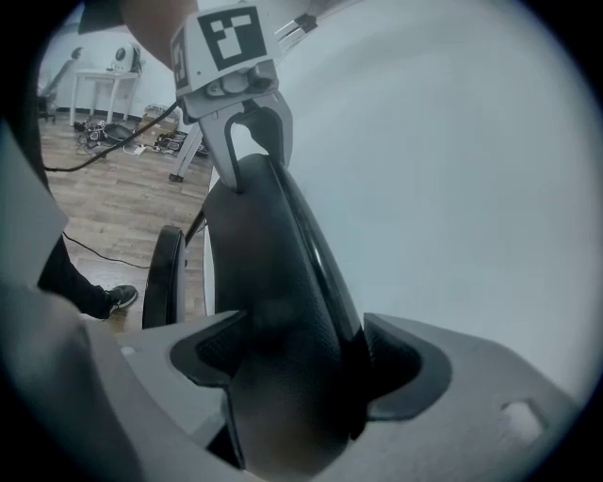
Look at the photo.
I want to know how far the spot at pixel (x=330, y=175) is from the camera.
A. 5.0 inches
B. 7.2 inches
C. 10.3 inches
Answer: B. 7.2 inches
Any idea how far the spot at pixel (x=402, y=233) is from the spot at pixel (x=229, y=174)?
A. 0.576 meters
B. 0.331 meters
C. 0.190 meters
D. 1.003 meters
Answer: C. 0.190 meters
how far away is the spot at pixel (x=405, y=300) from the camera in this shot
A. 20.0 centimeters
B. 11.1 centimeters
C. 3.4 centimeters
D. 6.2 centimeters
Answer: B. 11.1 centimeters
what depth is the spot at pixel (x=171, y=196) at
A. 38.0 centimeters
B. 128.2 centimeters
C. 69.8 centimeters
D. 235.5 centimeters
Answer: B. 128.2 centimeters
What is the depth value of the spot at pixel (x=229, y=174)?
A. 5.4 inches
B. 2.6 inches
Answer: A. 5.4 inches
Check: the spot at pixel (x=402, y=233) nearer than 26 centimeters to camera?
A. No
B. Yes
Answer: B. Yes
